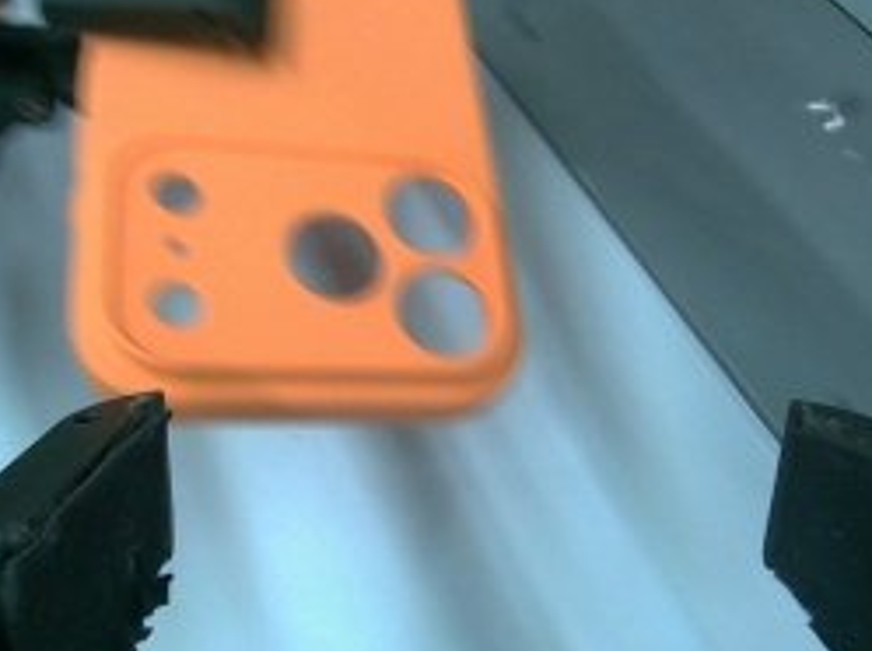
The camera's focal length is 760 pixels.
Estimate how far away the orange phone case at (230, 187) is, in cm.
13.7
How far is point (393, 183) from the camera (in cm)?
14.1
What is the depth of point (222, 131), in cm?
13.6
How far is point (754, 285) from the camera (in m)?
0.202
